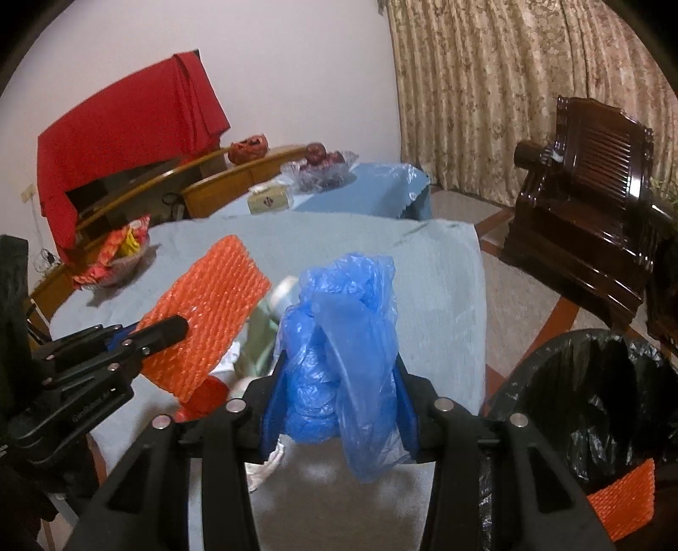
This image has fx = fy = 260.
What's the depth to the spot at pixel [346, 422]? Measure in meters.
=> ~0.087 meters
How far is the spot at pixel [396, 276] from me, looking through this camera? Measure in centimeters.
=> ~37.5 centimeters
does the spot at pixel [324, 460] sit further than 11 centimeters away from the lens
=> Yes
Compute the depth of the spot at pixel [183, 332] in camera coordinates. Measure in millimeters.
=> ~155 millimeters
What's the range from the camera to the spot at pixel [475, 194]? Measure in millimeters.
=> ~1934 millimeters
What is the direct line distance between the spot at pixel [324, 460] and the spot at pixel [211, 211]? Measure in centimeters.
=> ~139.8 centimeters
